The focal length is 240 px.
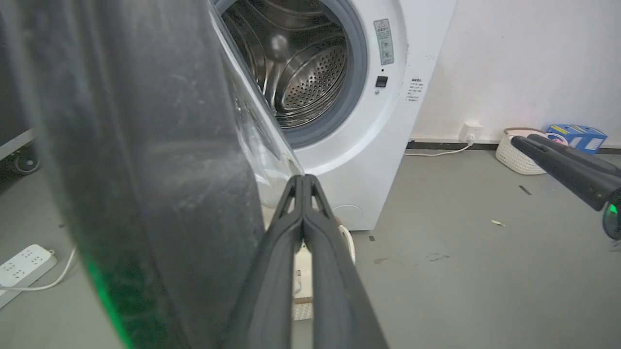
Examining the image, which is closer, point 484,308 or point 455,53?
point 484,308

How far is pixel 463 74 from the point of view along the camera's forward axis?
1010 millimetres

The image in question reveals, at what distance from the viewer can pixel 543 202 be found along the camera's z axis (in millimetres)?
957

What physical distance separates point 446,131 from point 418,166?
270mm

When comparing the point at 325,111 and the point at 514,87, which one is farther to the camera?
the point at 514,87

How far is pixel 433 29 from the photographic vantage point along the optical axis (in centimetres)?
41.5

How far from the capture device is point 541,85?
1.065m

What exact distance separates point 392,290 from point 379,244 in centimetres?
14.5

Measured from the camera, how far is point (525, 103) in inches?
44.14

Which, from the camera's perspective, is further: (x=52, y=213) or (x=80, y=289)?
(x=52, y=213)

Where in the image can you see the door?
[122, 170]

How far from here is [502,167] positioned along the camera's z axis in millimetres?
1152

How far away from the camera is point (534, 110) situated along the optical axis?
3.766 ft

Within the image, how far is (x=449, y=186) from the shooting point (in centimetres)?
99.7

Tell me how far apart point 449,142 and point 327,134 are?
960 mm

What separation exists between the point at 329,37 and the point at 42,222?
42.89 inches

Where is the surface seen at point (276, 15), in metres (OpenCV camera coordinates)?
(-0.089, -0.465, 0.701)

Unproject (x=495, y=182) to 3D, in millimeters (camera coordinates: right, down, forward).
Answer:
(868, 57, 1049)

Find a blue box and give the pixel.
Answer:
(577,135)
